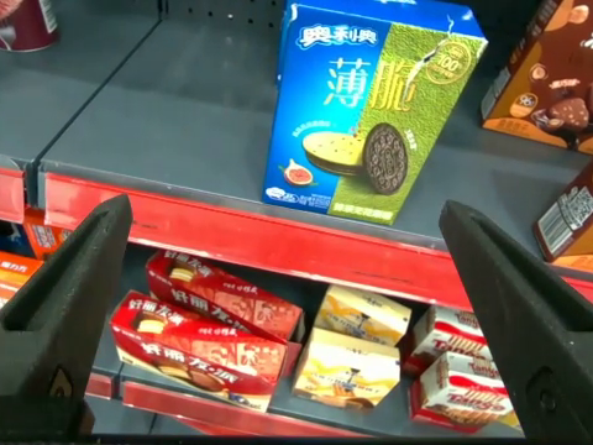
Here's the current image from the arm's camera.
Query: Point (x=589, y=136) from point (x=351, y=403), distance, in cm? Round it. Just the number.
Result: 41
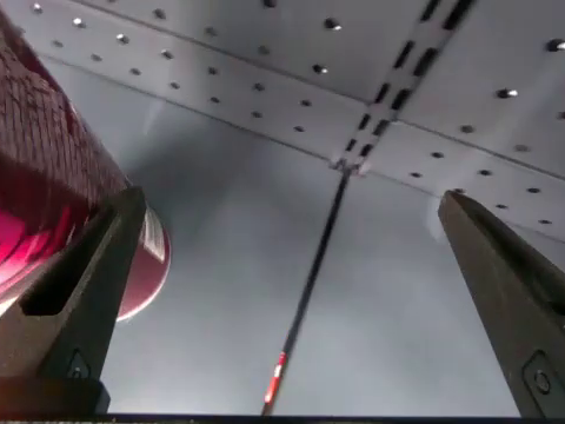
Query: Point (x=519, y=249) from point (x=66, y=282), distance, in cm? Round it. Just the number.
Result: 10
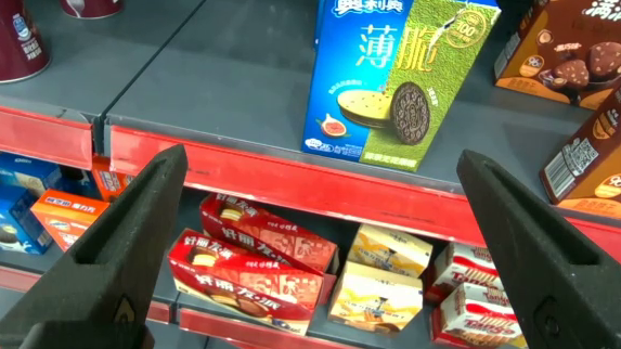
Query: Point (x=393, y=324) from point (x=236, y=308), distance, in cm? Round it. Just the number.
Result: 24
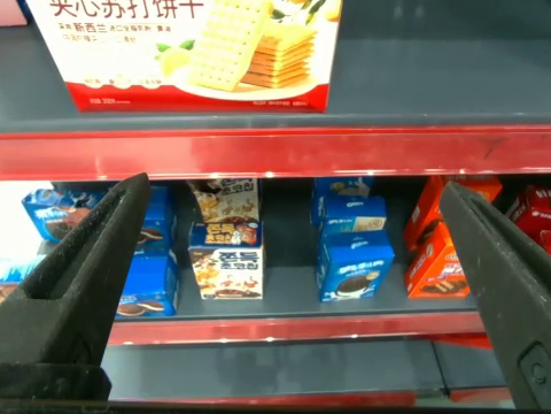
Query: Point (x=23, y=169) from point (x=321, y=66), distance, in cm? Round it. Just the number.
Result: 27
